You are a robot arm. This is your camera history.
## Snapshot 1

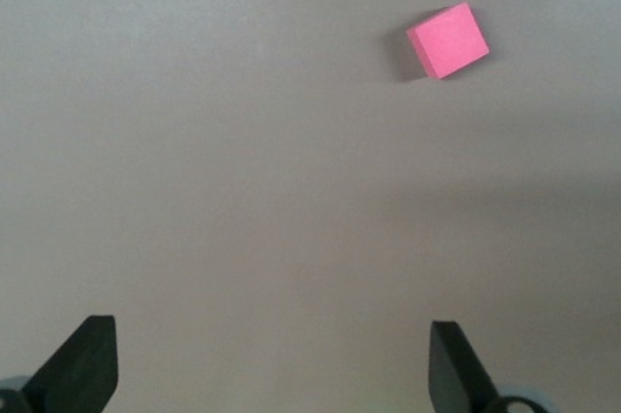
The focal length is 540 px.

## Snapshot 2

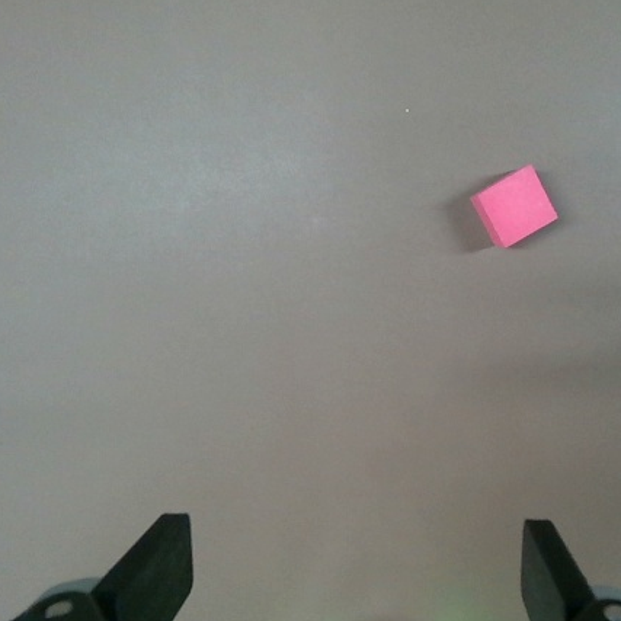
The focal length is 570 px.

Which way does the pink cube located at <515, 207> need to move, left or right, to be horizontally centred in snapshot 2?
left
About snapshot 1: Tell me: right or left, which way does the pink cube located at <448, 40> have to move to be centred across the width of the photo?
left
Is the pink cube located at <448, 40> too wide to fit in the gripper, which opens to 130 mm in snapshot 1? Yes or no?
no
